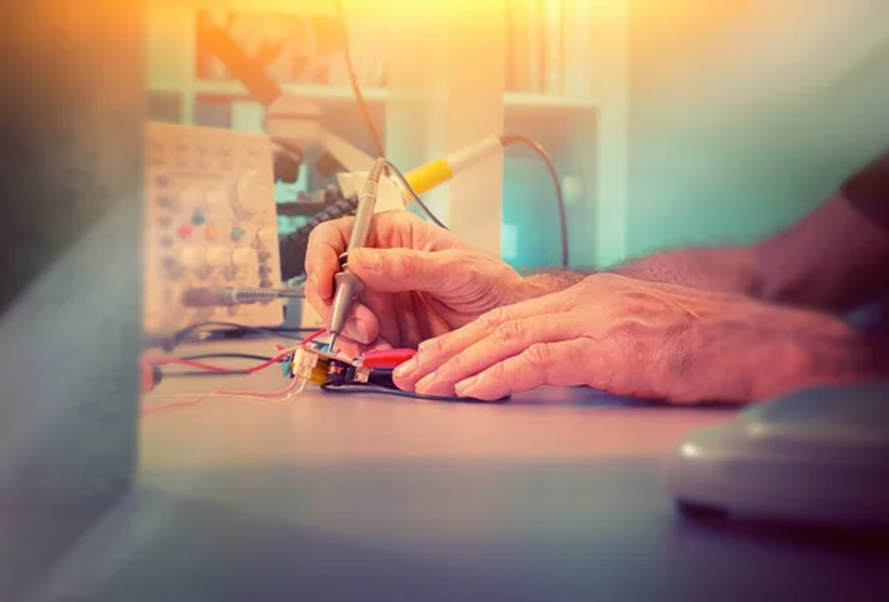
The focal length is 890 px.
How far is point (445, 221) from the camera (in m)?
0.656
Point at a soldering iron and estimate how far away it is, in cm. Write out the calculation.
Location: (354, 242)
Endpoints: (329, 352), (378, 159)
Span in the image = √((378 − 329)² + (352 − 159)²) = 199 px
Actual span ≈ 14.5 cm
Depth = focal length × actual span ÷ span in the image = 890 × 14.5 ÷ 199 = 64.8 cm
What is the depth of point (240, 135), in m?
0.616
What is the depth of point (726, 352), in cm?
57.9
